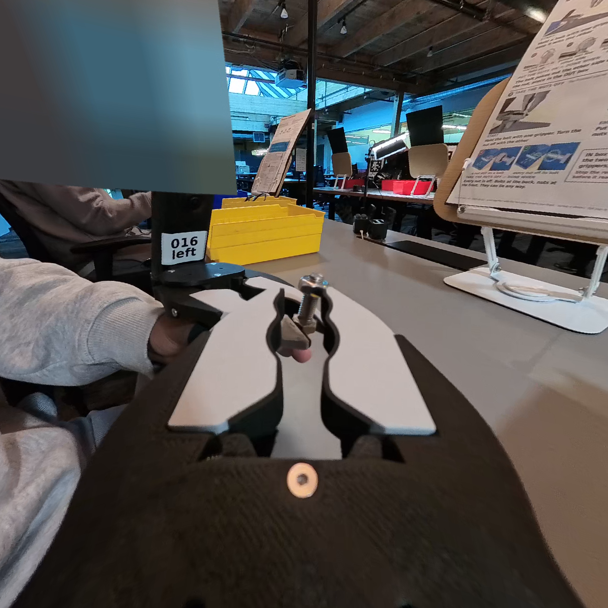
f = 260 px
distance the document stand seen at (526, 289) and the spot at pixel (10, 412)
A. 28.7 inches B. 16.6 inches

A.

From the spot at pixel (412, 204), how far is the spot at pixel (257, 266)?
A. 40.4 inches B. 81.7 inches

B.

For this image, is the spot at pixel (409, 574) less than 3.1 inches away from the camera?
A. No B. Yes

B.

